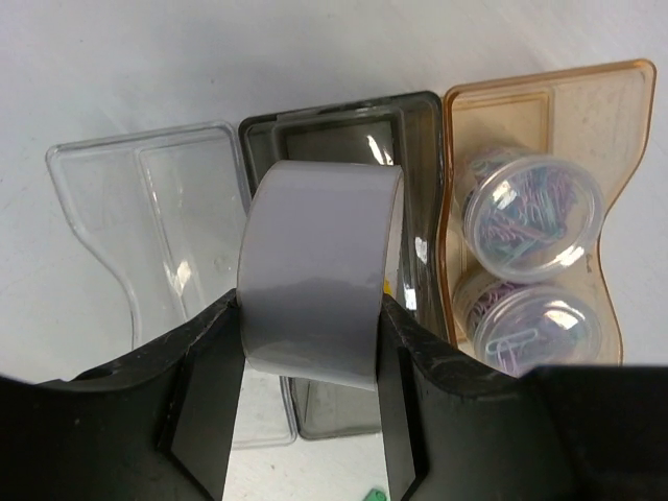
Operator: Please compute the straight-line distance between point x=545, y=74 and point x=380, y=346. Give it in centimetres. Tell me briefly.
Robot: Measured in 3D, the distance from point x=545, y=74 to point x=380, y=346 is 11.8 cm.
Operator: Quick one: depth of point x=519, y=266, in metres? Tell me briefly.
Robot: Point x=519, y=266 lies at roughly 0.196 m from the camera.
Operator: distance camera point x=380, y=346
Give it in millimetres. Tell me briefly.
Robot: From where the picture was taken, point x=380, y=346 is about 122 mm away.
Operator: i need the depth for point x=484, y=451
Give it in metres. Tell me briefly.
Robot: Measured from the camera, point x=484, y=451 is 0.050 m away.
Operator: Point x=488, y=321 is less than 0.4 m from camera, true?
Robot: yes
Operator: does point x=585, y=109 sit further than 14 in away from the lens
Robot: no
